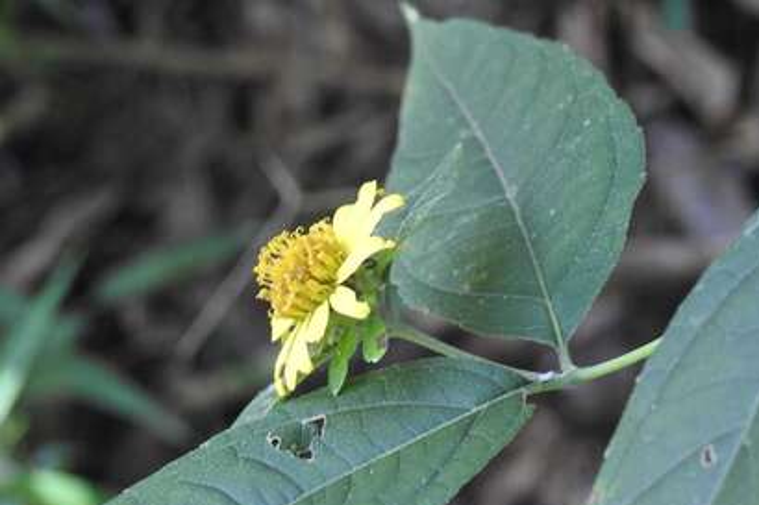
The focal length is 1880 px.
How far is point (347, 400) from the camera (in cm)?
20.0
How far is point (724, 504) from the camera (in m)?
0.17
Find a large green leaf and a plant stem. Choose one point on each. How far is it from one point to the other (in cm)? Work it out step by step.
Large green leaf: pixel (510, 182), depth ≈ 22.5 cm
Plant stem: pixel (448, 348), depth ≈ 20.5 cm
Offset across the image ≈ 2.1 cm
Depth offset = 22.5 - 20.5 = 2.0 cm
Distance = √(offset across the image² + depth offset²) = √(2.1² + 2.0²) = 2.9 cm
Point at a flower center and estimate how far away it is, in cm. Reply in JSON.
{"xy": [300, 270], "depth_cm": 21.2}
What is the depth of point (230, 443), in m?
0.20
